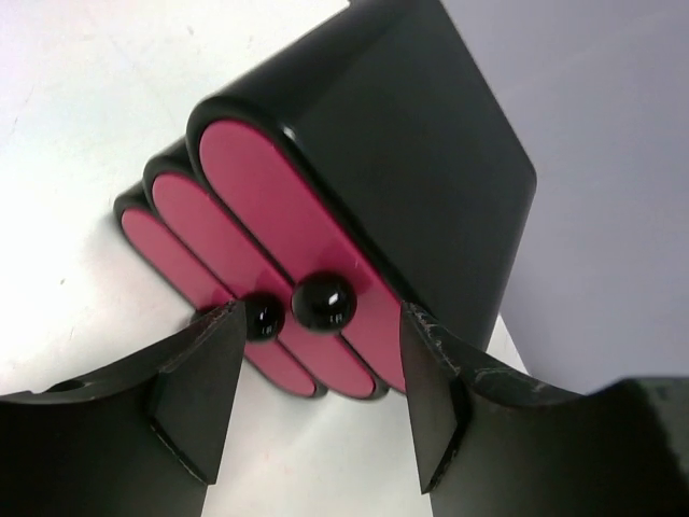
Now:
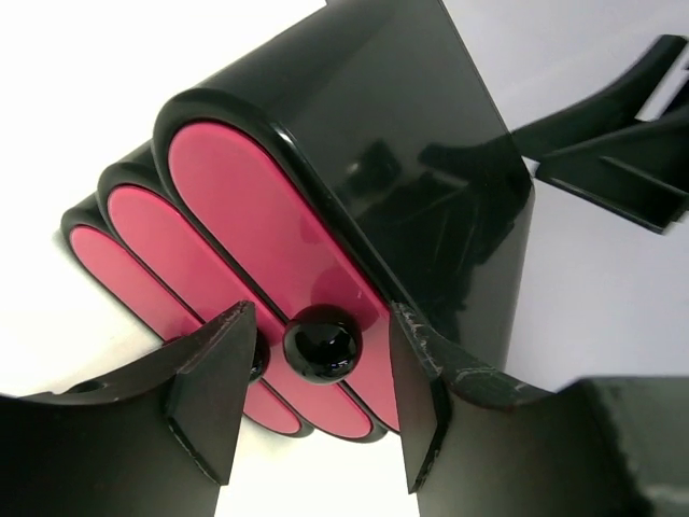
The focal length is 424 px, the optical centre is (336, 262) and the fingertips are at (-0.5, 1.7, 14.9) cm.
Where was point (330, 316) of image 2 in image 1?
[330, 280]
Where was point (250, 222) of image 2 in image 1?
[265, 203]
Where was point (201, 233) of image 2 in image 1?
[226, 213]
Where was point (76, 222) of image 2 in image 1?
[126, 206]
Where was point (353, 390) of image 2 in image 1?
[355, 349]
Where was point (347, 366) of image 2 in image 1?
[343, 320]
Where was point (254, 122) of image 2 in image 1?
[264, 121]
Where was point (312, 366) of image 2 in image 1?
[315, 320]
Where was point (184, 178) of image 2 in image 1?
[212, 167]
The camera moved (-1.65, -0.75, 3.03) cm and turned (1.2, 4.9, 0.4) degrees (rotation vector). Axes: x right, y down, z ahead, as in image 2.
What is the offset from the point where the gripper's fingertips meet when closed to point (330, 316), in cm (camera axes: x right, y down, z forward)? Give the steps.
In image 1: (330, 280)
Lens distortion: small
With the camera's turn undone = (330, 280) rotated by (-1.2, -4.9, -0.4) degrees = (294, 289)
Shift in x = 294 - 330 = -36 px
Pixels from centre = 294 - 336 = -42 px
Depth = (focal length · move right - pixels from centre · move ahead) / shift = (424 · (-1.65) - (-42) · 3.03) / (-36) = (-699.6 - (-127.26)) / (-36) = -572.34 / (-36) = 15.9 cm
Right of the camera = (x - centre x) · depth / focal length = (330 - 336) · 15.9 / 424 = -0.2 cm
Down from the camera = (y - centre y) · depth / focal length = (316 - 262) · 15.9 / 424 = 2.0 cm
Offset = (right, down, depth) - fingertips = (-0.2, 2.0, 15.9) - (-0.5, 1.7, 14.9) = (0.3, 0.3, 1.0) cm
Between the fingers? yes
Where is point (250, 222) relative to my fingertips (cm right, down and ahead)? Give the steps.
In image 1: (265, 203)
Lens distortion: small
With the camera's turn undone = (265, 203) rotated by (-1.2, -4.9, -0.4) degrees = (227, 212)
Shift in x = 227 - 250 = -23 px
Pixels from centre = 227 - 336 = -109 px
Depth = (focal length · move right - pixels from centre · move ahead) / shift = (424 · (-1.65) - (-109) · 3.03) / (-23) = (-699.6 - (-330.27)) / (-23) = -369.33 / (-23) = 16.1 cm
Right of the camera = (x - centre x) · depth / focal length = (250 - 336) · 16.1 / 424 = -3.3 cm
Down from the camera = (y - centre y) · depth / focal length = (222 - 262) · 16.1 / 424 = -1.5 cm
Offset = (right, down, depth) - fingertips = (-3.3, -1.5, 16.1) - (-0.5, 1.7, 14.9) = (-2.8, -3.2, 1.2) cm
Between the fingers? no
